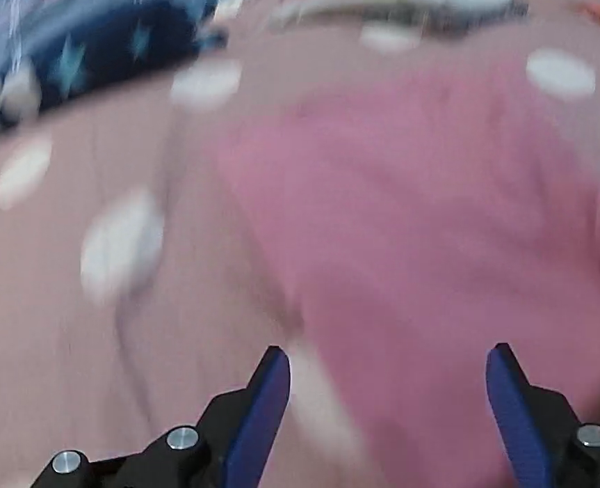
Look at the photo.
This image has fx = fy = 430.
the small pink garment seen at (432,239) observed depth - 8 inches
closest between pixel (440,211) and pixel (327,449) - pixel (327,449)
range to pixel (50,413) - 7 inches
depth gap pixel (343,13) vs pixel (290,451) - 12 inches
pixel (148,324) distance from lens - 9 inches
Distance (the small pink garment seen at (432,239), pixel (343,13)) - 15 inches
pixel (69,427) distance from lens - 7 inches
